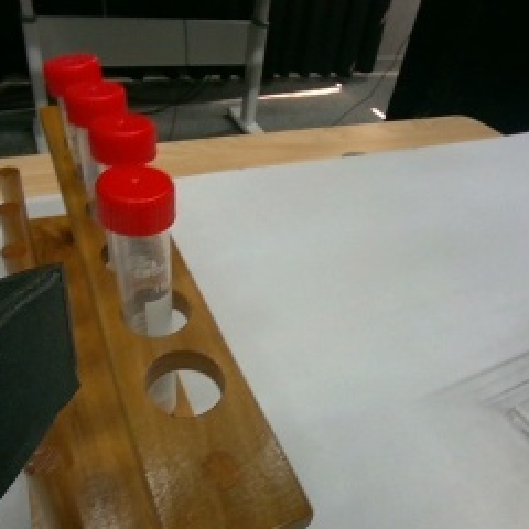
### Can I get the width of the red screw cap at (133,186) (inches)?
about 0.8 inches

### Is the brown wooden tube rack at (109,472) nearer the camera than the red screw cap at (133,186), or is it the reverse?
the red screw cap

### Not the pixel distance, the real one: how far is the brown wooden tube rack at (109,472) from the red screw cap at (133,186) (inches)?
about 4.6 inches

